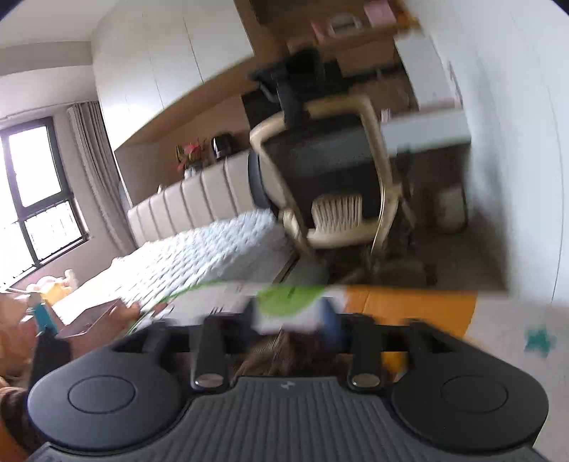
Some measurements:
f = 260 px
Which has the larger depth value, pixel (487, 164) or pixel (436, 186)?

Pixel (436, 186).

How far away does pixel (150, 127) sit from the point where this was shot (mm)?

1753 millimetres.

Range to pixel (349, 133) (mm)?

822 millimetres.

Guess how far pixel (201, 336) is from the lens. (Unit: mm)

76 millimetres.

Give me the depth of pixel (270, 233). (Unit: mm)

1018 millimetres.

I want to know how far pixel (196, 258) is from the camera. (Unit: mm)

974 millimetres.

